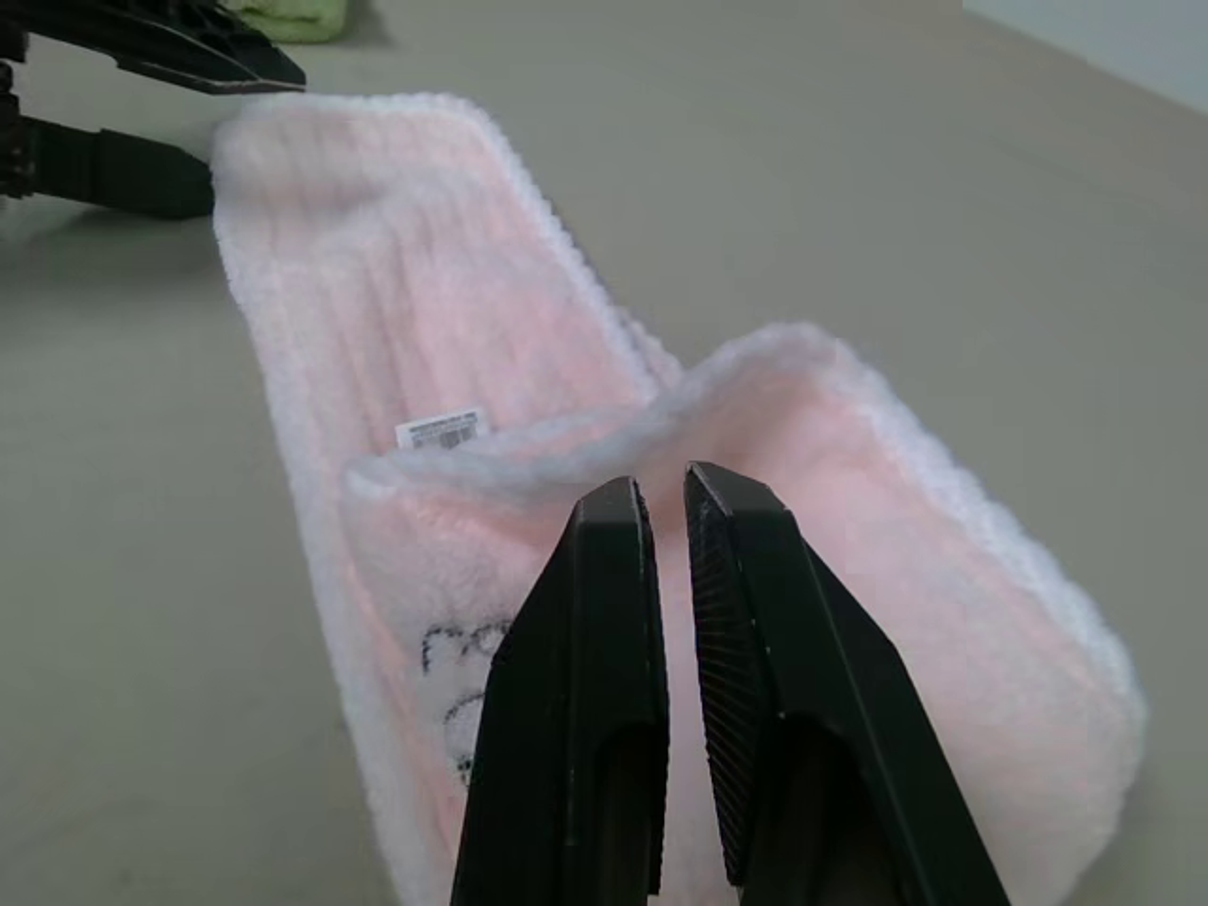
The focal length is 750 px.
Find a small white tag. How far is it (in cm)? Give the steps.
Location: (440, 429)
Edge pixels: (397, 440), (484, 424)
Span in pixels = √((484 − 397)² + (440 − 424)²) = 88 px
Physical span ≈ 2.3 cm
Depth = focal length × physical span / span in pixels = 750 × 2.3 / 88 = 19.6 cm
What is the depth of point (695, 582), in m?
0.086
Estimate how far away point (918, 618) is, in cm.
13.6
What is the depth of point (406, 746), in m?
0.136
